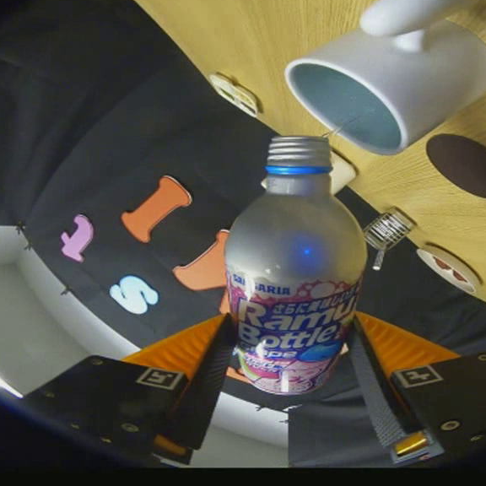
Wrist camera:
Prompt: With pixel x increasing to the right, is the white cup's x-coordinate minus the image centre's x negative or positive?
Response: Positive

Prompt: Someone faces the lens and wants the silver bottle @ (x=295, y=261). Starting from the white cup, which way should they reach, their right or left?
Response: Right

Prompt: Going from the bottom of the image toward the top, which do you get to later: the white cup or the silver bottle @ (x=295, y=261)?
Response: The white cup

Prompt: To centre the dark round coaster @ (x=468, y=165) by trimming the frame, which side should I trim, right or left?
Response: Left

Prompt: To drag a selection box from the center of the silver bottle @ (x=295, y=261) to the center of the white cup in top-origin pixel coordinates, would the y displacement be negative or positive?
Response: Negative

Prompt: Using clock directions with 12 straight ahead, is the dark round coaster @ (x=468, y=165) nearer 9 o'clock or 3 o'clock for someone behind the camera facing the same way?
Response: 3 o'clock

